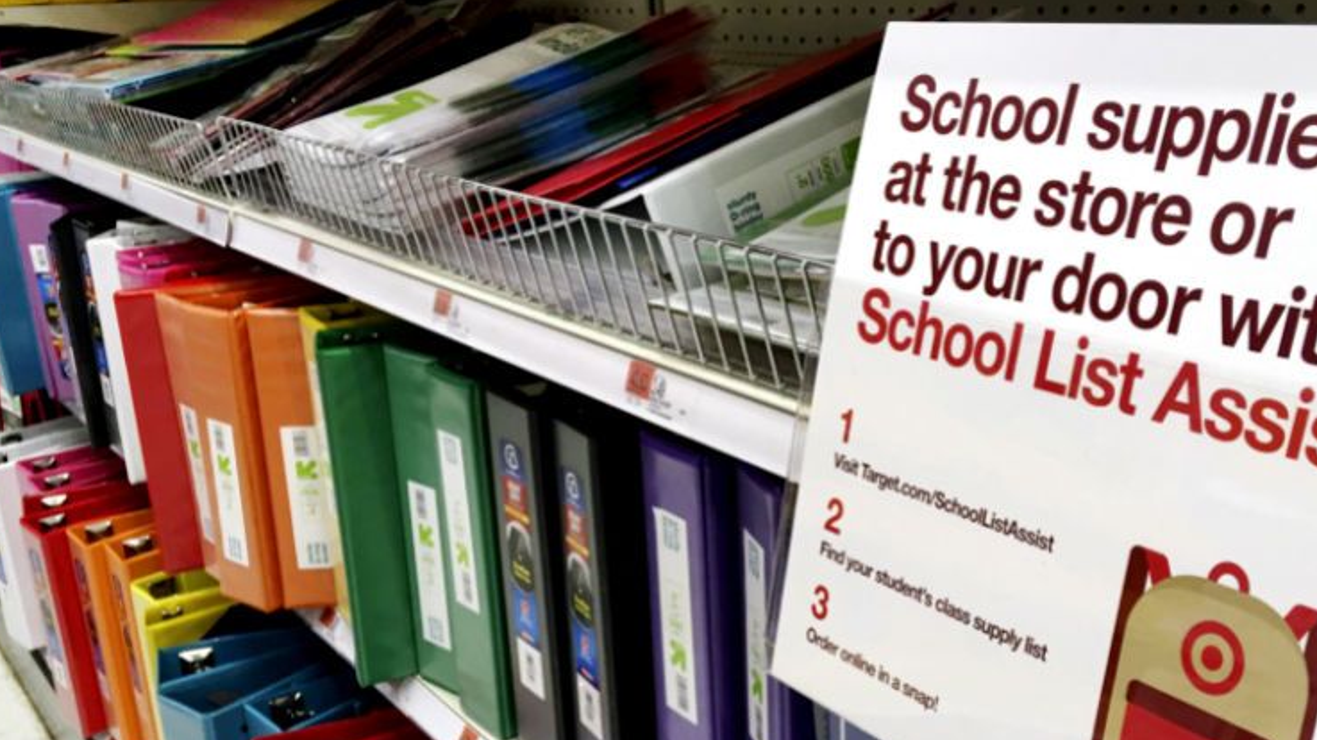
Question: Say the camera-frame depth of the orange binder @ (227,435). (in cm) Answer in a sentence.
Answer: The orange binder @ (227,435) sits 167.1 centimeters from the camera.

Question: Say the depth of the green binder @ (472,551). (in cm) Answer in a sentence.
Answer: The green binder @ (472,551) sits 145.0 centimeters from the camera.

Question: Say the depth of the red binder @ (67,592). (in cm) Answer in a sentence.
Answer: The red binder @ (67,592) sits 227.9 centimeters from the camera.

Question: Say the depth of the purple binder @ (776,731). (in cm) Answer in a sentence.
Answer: The purple binder @ (776,731) sits 119.9 centimeters from the camera.

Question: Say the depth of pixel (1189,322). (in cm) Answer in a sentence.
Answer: Pixel (1189,322) sits 81.6 centimeters from the camera.

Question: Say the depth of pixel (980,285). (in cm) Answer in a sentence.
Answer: Pixel (980,285) sits 88.3 centimeters from the camera.

